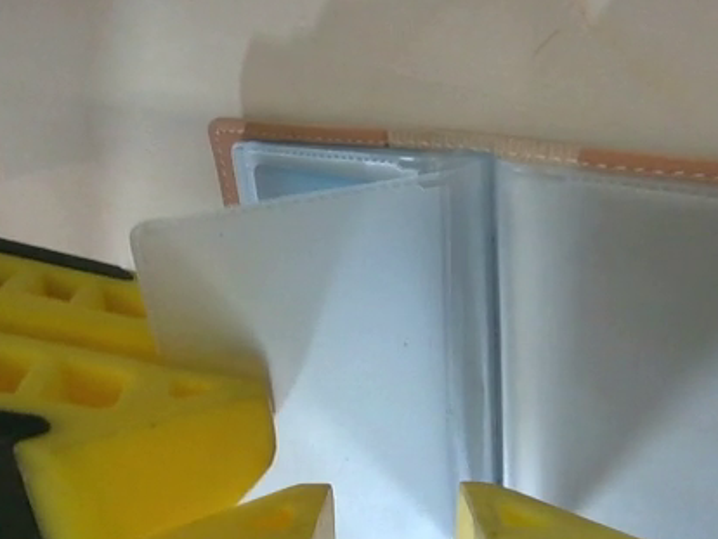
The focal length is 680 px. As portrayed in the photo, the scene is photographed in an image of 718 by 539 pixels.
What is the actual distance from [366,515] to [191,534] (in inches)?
2.30

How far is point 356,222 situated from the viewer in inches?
4.44

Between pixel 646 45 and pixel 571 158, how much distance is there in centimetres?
2.2

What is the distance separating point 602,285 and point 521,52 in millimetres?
41

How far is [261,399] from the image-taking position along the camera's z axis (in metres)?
0.11

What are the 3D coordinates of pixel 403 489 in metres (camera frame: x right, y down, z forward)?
(0.009, 0.042, 0.130)

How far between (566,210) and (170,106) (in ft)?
0.42

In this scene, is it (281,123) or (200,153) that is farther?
(200,153)

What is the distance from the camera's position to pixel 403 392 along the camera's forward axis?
125mm

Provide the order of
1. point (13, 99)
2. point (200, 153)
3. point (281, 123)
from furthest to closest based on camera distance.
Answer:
point (13, 99)
point (200, 153)
point (281, 123)

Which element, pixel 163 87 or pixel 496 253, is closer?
pixel 496 253

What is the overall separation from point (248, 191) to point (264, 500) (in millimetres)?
95

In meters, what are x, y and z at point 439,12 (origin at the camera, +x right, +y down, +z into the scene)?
(0.015, -0.046, 0.123)

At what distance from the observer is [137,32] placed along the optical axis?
0.19m

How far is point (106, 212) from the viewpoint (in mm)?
246

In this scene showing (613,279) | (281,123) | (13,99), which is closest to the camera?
(613,279)

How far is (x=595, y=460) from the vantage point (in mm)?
119

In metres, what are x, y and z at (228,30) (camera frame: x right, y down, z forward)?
(-0.032, -0.058, 0.166)

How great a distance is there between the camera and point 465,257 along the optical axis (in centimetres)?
12.2

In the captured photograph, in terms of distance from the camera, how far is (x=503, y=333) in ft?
0.41

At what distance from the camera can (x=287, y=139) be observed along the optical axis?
0.16 metres

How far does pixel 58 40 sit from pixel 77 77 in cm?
1.4
